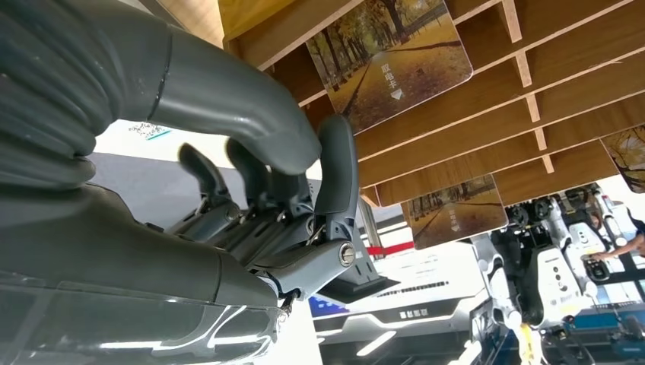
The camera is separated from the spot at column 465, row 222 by 0.22 metres.
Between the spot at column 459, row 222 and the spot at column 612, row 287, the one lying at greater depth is the spot at column 612, row 287.
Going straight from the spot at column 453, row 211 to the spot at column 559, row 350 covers 2.15 metres.
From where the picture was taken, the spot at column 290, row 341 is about 3.41 metres away.
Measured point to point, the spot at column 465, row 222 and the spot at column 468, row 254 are 7.53 metres apart.
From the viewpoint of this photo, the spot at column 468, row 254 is 6.96 metres away.
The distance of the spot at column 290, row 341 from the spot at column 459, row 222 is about 3.60 metres.
